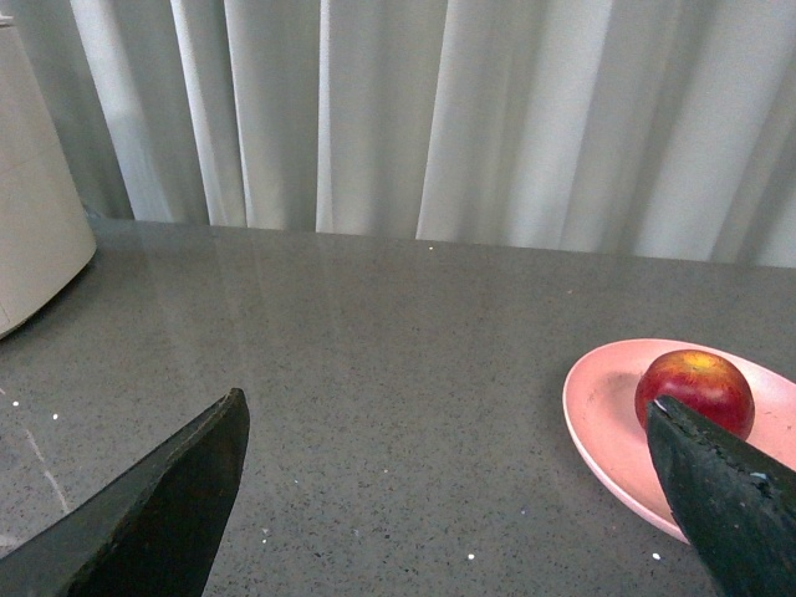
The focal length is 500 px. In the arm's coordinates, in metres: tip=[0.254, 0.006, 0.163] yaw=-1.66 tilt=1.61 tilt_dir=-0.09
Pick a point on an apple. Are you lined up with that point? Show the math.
Apple: pixel (697, 386)
Where the gripper would land, going straight down: below the image
Error right in the image: about 0.219 m
Error up in the image: about 0.214 m
Image right, in the arm's axes = (cos(yaw), sin(yaw)) = (cos(-1.66), sin(-1.66)) = (-0.089, -0.996)
Image up, in the arm's axes = (-sin(yaw), cos(yaw)) = (0.996, -0.089)
Move = error right * image right + error up * image up = 0.219 * (-0.089, -0.996) + 0.214 * (0.996, -0.089) = (0.194, -0.237) m
Goal = tip + move = (0.254, 0.006) + (0.194, -0.237) = (0.448, -0.231) m
Distance to move = sqrt(0.194^2 + (-0.237)^2) = 0.306 m
Lined up (within 0.02 m)? 0.306 >= 0.02, so no
